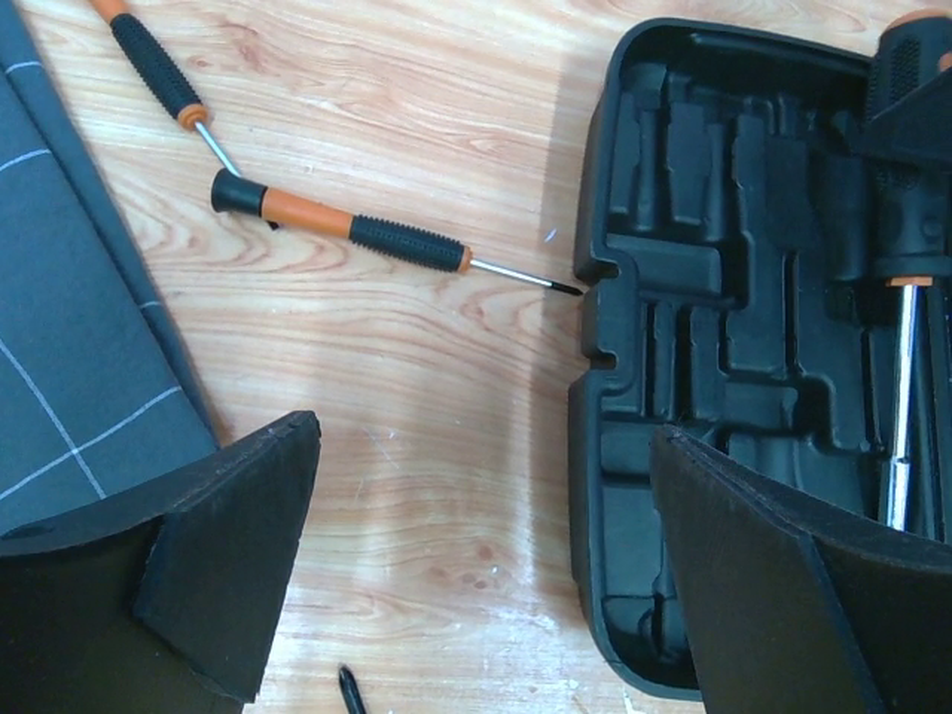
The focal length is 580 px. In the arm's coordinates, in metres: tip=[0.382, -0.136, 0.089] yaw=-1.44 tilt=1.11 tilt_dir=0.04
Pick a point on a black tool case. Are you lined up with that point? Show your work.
Black tool case: pixel (735, 327)
Going straight down, the gripper lands at: (448, 454)
Error right in the picture ~ 0.105 m
Error up in the picture ~ 0.050 m
Picture right, in the arm's axes = (cos(yaw), sin(yaw)) = (cos(-1.44), sin(-1.44)) = (0.130, -0.991)
Picture up, in the arm's axes = (-sin(yaw), cos(yaw)) = (0.991, 0.130)
Move = error right * picture right + error up * picture up = 0.105 * (0.130, -0.991) + 0.050 * (0.991, 0.130) = (0.063, -0.098) m
New position = tip + move = (0.382, -0.136) + (0.063, -0.098) = (0.445, -0.234) m
Distance to move = sqrt(0.063**2 + (-0.098)**2) = 0.117 m
Lined up (within 0.02 m)? 0.117 >= 0.02, so no
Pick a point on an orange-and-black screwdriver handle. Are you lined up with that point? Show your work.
Orange-and-black screwdriver handle: pixel (159, 73)
Going straight down, the gripper lands at: (448, 454)
Error right in the picture ~ -0.115 m
Error up in the picture ~ 0.134 m
Picture right, in the arm's axes = (cos(yaw), sin(yaw)) = (cos(-1.44), sin(-1.44)) = (0.130, -0.991)
Picture up, in the arm's axes = (-sin(yaw), cos(yaw)) = (0.991, 0.130)
Move = error right * picture right + error up * picture up = -0.115 * (0.130, -0.991) + 0.134 * (0.991, 0.130) = (0.118, 0.131) m
New position = tip + move = (0.382, -0.136) + (0.118, 0.131) = (0.500, -0.005) m
Distance to move = sqrt(0.118**2 + 0.131**2) = 0.176 m
Lined up (within 0.02 m)? 0.176 >= 0.02, so no
